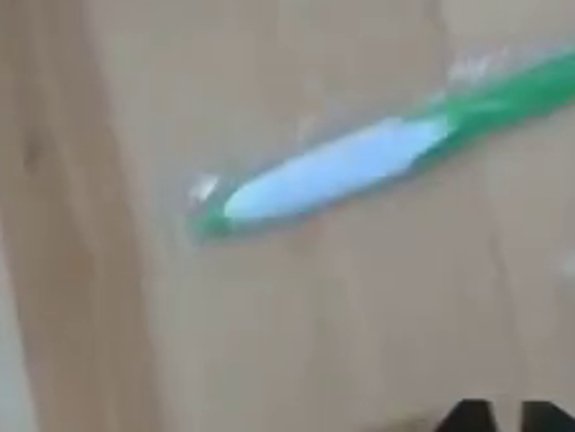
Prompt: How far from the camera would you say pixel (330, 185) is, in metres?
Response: It's about 0.213 m away.

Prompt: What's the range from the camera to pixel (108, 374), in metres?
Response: Depth: 0.234 m.

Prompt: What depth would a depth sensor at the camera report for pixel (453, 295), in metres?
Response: Somewhere near 0.206 m.

